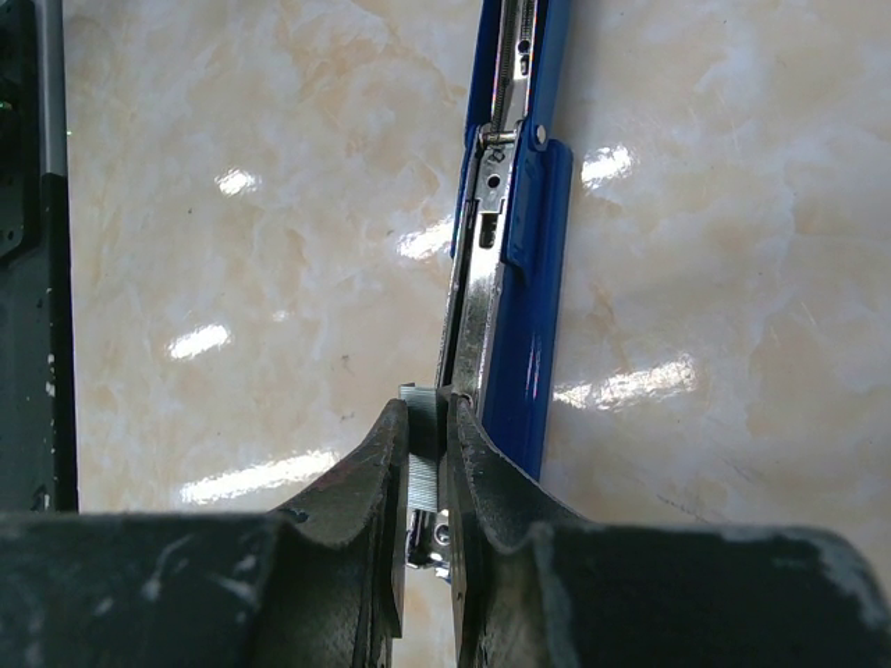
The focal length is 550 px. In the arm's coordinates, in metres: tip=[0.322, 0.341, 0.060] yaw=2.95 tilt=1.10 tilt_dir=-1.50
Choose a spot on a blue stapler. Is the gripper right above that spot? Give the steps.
Blue stapler: pixel (496, 354)
Going straight down, the gripper lands at: (492, 416)
Gap right in the picture ≈ 0.012 m
Gap up in the picture ≈ 0.018 m
Picture right, in the arm's axes = (cos(yaw), sin(yaw)) = (cos(2.95), sin(2.95)) = (-0.982, 0.190)
Picture up, in the arm's axes = (-sin(yaw), cos(yaw)) = (-0.190, -0.982)
Move = gap right * picture right + gap up * picture up = 0.012 * (-0.982, 0.190) + 0.018 * (-0.190, -0.982) = (-0.015, -0.015) m
New position = tip + move = (0.322, 0.341) + (-0.015, -0.015) = (0.307, 0.326) m
Distance to move = sqrt((-0.015)^2 + (-0.015)^2) = 0.021 m
Lined up (within 0.02 m)? 0.021 >= 0.02, so no
